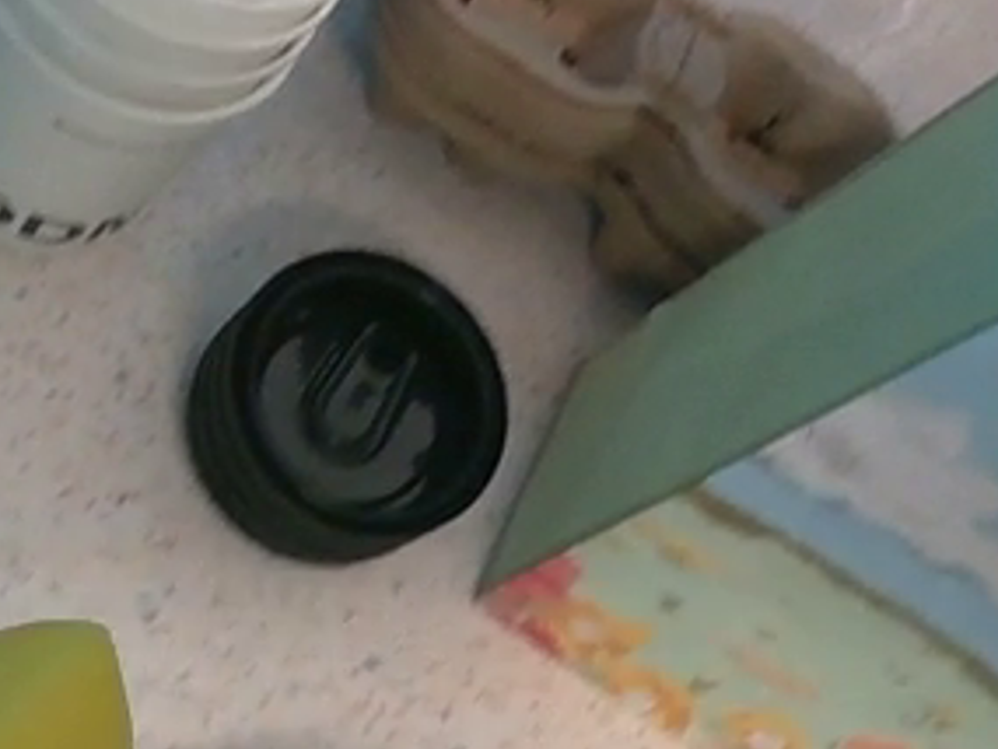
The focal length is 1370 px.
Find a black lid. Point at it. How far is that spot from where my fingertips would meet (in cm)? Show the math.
Where the fingertips would meet: at (613, 694), depth ≈ 9.3 cm
Black lid: at (351, 421), depth ≈ 41.4 cm
Forward = object depth - fingertip depth = 41.4 - 9.3 = 32.1 cm
Right of the fingertips ≈ -7.5 cm
Down from the fingertips ≈ 3.5 cm
Distance = sqrt(forward^2 + right^2 + down^2) = sqrt(32.1^2 + (-7.5)^2 + 3.5^2) = 33.1 cm
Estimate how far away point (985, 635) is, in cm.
36.4
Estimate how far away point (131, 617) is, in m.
0.39
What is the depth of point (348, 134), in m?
0.52
